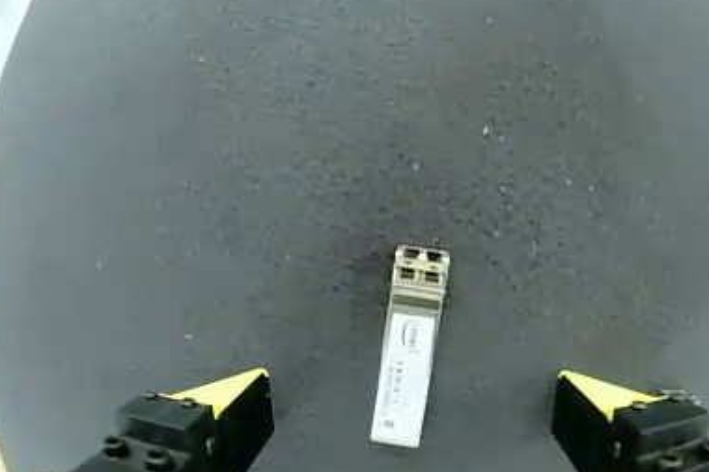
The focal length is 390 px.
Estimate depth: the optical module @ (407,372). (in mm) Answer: 103 mm
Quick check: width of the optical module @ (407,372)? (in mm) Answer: 14 mm
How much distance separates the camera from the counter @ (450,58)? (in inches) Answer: 4.4 in
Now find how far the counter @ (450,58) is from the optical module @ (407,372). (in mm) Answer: 92 mm
